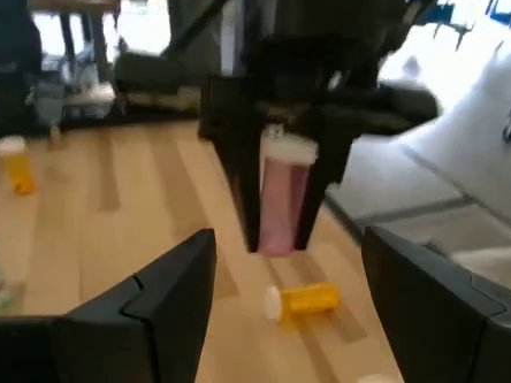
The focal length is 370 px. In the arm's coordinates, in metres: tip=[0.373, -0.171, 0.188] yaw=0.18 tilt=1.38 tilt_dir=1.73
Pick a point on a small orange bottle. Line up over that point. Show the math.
Small orange bottle: at (303, 300)
Where the gripper would land: below the image
Offset right in the image ≈ 0.046 m
Offset up in the image ≈ 0.137 m
Image right, in the arm's axes = (cos(yaw), sin(yaw)) = (cos(0.18), sin(0.18)) = (0.984, 0.179)
Image up, in the arm's axes = (-sin(yaw), cos(yaw)) = (-0.179, 0.984)
Move = offset right · image right + offset up · image up = 0.046 · (0.984, 0.179) + 0.137 · (-0.179, 0.984) = (0.021, 0.143) m
New position = tip + move = (0.373, -0.171) + (0.021, 0.143) = (0.394, -0.028) m
Distance to move = √(0.021² + 0.143²) = 0.145 m
Lined up to begin with (within 0.02 m)? 0.145 ≥ 0.02, so no
